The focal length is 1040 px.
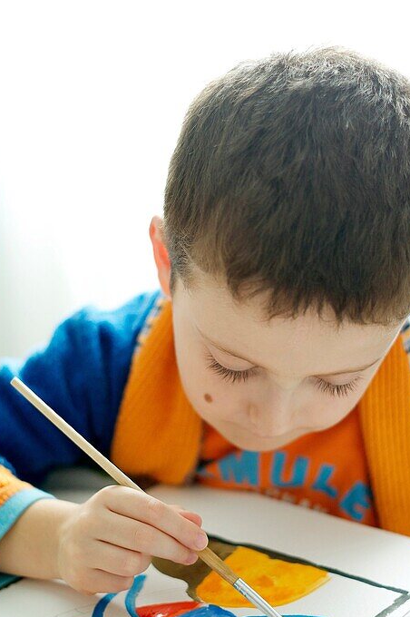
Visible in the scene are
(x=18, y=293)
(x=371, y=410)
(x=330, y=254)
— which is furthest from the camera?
(x=18, y=293)

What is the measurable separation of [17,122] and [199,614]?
1087mm

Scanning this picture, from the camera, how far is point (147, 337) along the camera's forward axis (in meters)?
0.92

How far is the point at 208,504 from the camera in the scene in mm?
853

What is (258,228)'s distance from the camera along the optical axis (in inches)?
26.0

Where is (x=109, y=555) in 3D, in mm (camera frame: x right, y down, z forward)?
(-64, 165, 692)

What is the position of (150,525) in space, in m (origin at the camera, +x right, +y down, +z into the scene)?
(-0.04, 0.15, 0.70)

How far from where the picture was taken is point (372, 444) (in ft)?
2.92

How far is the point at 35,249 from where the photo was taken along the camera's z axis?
1660 mm

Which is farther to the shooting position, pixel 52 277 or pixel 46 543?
pixel 52 277

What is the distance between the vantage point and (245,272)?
671 millimetres

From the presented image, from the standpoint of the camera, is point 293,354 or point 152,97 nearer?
point 293,354

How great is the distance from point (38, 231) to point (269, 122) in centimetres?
102

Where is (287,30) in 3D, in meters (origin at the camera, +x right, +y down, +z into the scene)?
(0.10, -0.33, 1.24)

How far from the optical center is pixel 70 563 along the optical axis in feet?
2.30

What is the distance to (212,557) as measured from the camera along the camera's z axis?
68 centimetres

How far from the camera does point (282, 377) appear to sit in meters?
0.70

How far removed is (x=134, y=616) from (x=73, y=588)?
0.06 m

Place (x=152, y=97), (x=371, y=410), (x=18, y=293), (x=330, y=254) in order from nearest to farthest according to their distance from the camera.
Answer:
(x=330, y=254) → (x=371, y=410) → (x=152, y=97) → (x=18, y=293)

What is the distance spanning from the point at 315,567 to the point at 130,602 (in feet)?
0.44

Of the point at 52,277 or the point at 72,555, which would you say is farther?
the point at 52,277

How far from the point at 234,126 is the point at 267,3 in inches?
24.4

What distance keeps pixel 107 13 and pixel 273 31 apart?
28 cm
